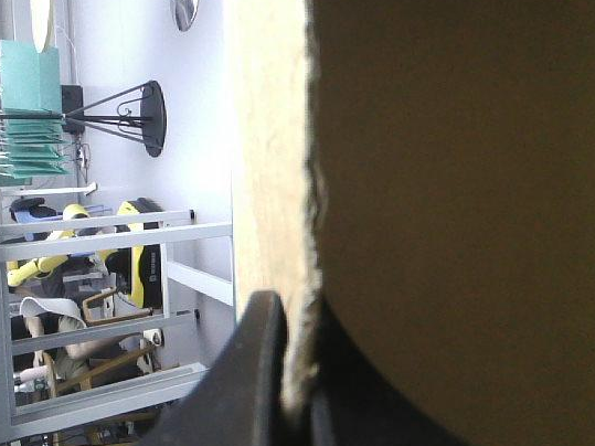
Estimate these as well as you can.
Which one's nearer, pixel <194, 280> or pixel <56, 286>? pixel <194, 280>
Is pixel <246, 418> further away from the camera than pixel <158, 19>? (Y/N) N
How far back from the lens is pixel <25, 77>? 3.08 metres
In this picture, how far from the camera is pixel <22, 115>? 3.09 metres
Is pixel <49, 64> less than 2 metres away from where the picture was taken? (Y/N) N
